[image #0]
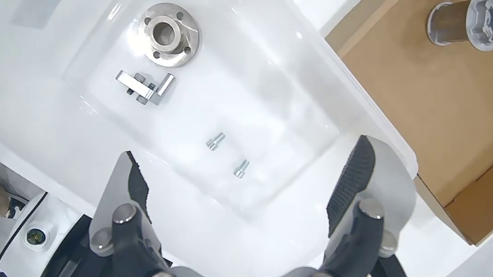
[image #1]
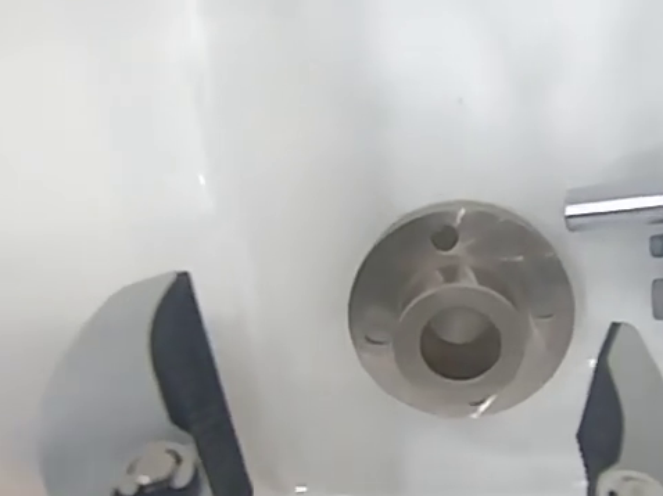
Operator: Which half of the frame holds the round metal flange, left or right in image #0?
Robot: left
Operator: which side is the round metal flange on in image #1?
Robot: right
